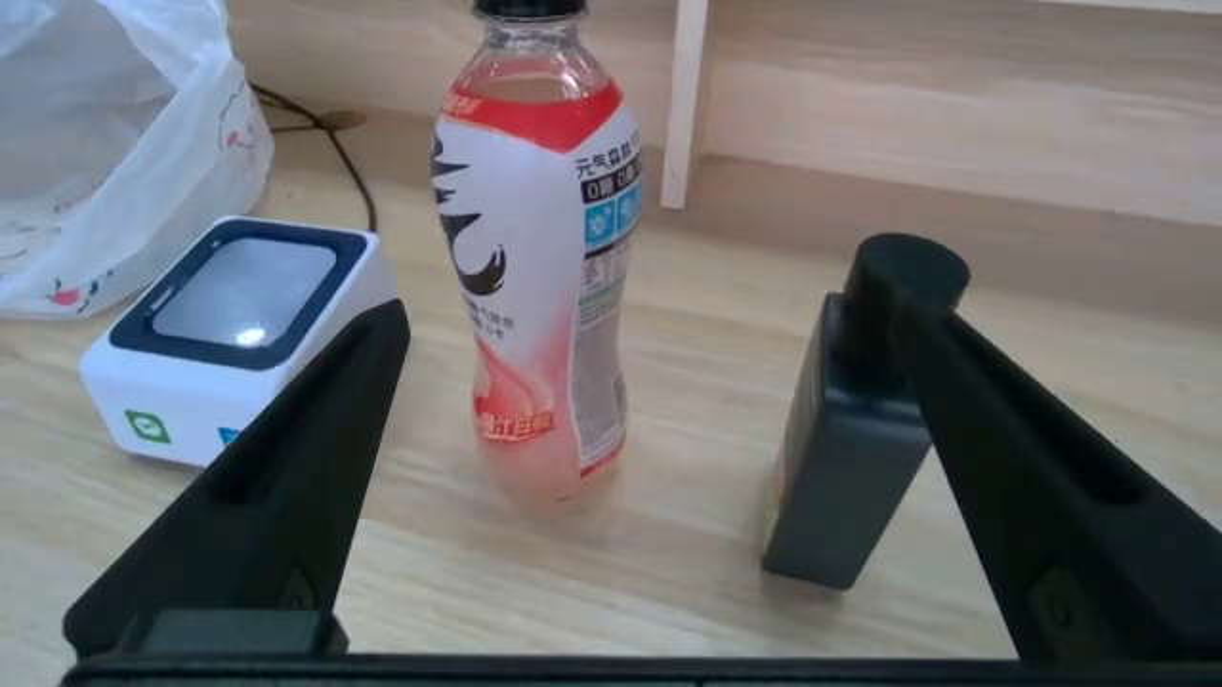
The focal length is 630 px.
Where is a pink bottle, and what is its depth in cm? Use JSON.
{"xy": [535, 268], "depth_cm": 18.6}
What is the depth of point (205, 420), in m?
0.266
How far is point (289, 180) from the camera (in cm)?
50.5
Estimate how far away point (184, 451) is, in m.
0.280
